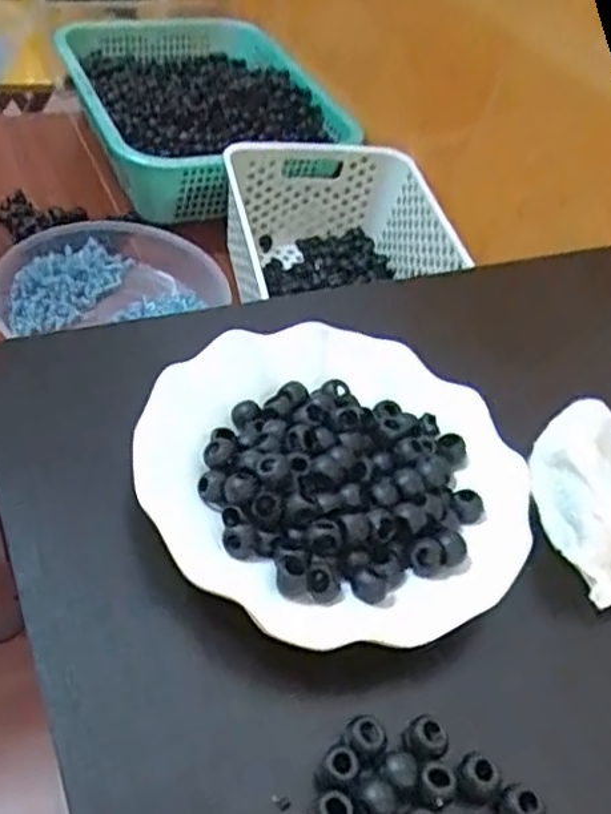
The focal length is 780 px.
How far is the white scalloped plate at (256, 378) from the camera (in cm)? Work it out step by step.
Endpoints: (132, 481), (529, 481)
True size: about 18.7 cm
Apparent size = 529 - 132 = 397 px
Distance = focal length * true size / apparent size = 780 * 18.7 / 397 = 36.7 cm
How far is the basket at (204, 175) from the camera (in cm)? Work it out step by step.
Endpoints: (88, 123), (359, 125)
True size: about 33.2 cm
Apparent size = sqrt((359 - 88)^2 + (125 - 123)^2) = 271 px
Distance = focal length * true size / apparent size = 780 * 33.2 / 271 = 95.6 cm
